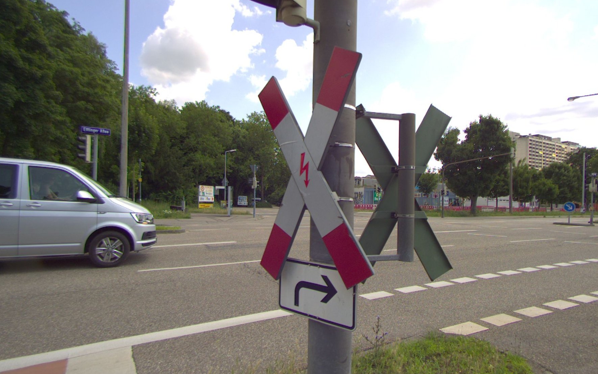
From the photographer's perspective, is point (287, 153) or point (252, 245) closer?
point (287, 153)

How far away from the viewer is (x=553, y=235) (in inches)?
530

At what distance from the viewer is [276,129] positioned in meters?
1.97

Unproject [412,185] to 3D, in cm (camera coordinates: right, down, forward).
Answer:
(75, -1, 218)

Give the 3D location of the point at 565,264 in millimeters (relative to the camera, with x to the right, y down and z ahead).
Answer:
(5927, 1666, 7263)

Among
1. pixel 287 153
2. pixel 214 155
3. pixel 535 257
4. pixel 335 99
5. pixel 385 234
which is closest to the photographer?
pixel 335 99

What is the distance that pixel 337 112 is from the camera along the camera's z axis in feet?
5.79

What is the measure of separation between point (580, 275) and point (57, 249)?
9.72 m

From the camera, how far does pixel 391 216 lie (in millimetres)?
2302

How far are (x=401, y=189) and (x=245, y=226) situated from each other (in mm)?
12433

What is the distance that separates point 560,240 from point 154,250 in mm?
13410

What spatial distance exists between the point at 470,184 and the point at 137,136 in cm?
3597

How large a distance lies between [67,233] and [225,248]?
342 cm

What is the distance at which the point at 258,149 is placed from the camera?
58.4 m

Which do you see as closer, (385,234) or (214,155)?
(385,234)

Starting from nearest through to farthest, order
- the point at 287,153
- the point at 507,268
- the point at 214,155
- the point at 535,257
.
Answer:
the point at 287,153 < the point at 507,268 < the point at 535,257 < the point at 214,155

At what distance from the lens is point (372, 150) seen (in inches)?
92.9

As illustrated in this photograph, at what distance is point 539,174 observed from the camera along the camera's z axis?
61891mm

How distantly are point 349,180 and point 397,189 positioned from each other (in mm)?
431

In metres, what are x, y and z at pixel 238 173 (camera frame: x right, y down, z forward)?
(-11.34, -2.43, 62.92)

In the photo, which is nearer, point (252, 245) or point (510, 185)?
point (252, 245)

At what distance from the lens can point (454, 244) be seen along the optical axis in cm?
1003

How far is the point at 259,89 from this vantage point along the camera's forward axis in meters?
2.13
